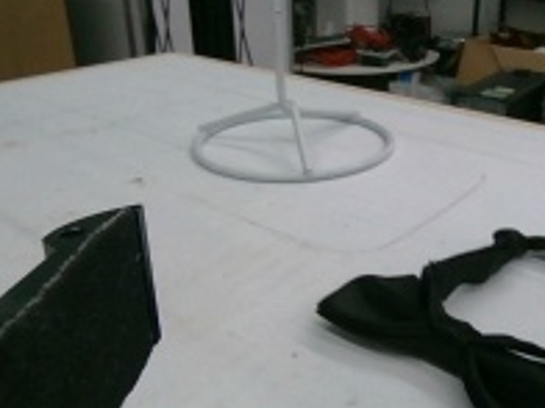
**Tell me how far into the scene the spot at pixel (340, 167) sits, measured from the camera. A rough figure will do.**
38 centimeters

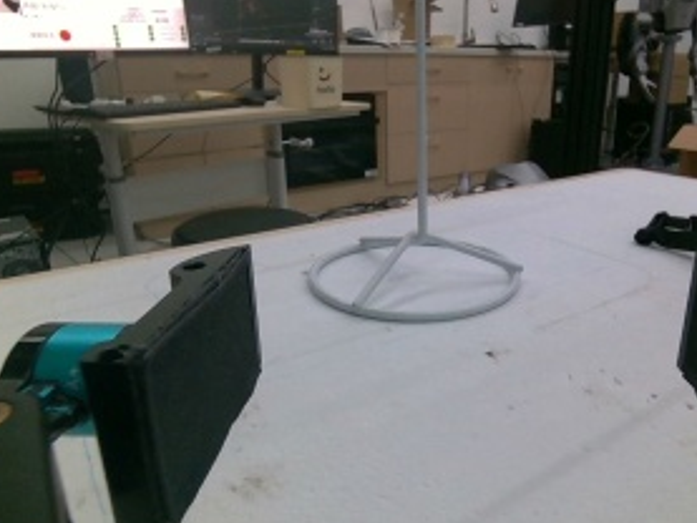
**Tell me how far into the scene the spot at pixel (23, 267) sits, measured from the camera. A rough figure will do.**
155 centimeters

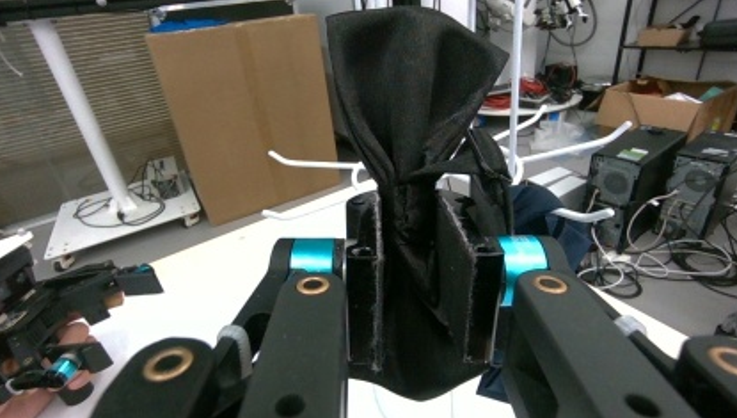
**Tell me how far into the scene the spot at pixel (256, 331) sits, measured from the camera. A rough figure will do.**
7 centimeters

